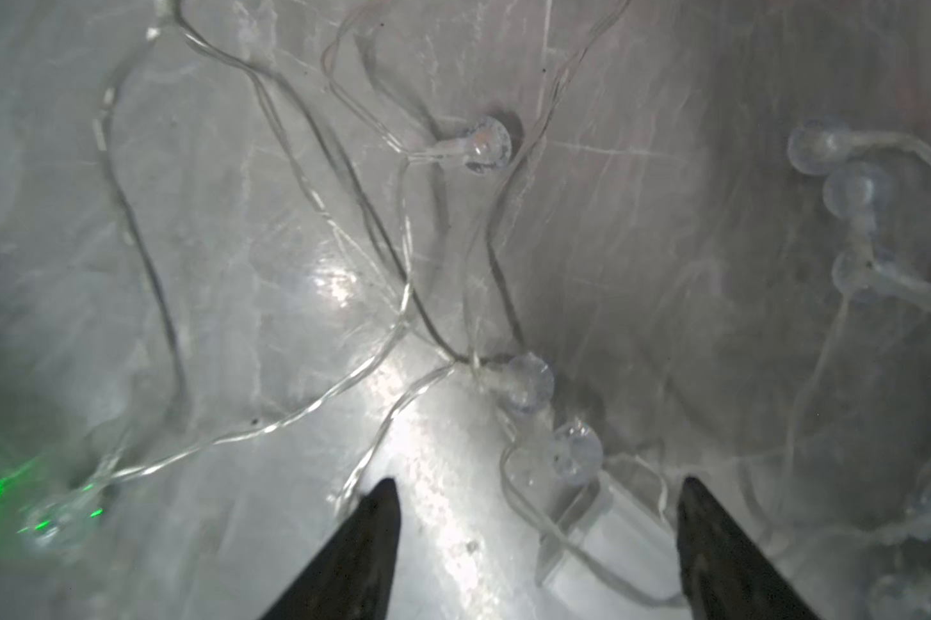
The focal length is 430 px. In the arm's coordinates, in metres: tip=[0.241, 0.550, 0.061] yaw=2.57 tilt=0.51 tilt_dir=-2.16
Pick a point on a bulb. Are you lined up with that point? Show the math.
Bulb: pixel (572, 450)
Spot straight below the gripper: (527, 433)
Error right in the image ≈ 0.015 m
Error up in the image ≈ -0.005 m
Image right, in the arm's axes = (cos(yaw), sin(yaw)) = (cos(2.57), sin(2.57)) = (-0.841, 0.541)
Image up, in the arm's axes = (-sin(yaw), cos(yaw)) = (-0.541, -0.841)
Move = error right × image right + error up × image up = 0.015 × (-0.841, 0.541) + (-0.005) × (-0.541, -0.841) = (-0.010, 0.012) m
Goal = tip + move = (0.241, 0.550) + (-0.010, 0.012) = (0.231, 0.562) m
Length of the move = √((-0.010)² + 0.012²) = 0.016 m
Lined up (within 0.02 m)? 0.016 < 0.02, so yes
